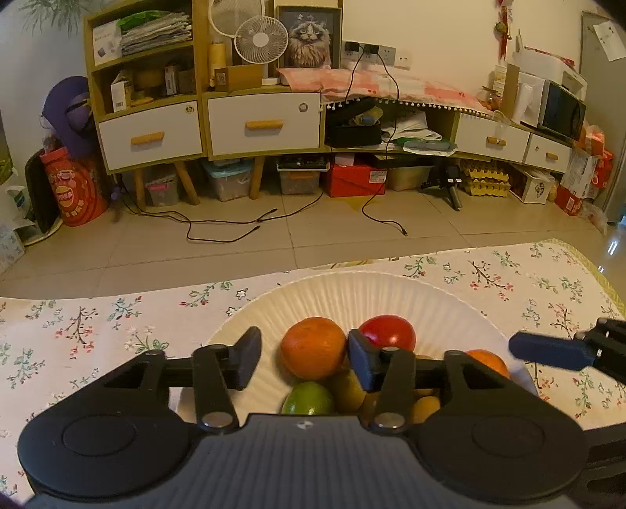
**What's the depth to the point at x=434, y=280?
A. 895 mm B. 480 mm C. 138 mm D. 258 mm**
D. 258 mm

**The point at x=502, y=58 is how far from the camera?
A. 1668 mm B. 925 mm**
B. 925 mm

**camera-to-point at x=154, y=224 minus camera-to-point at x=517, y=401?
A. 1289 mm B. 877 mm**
B. 877 mm

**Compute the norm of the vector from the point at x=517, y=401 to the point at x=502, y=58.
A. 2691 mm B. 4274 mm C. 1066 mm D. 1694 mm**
D. 1694 mm

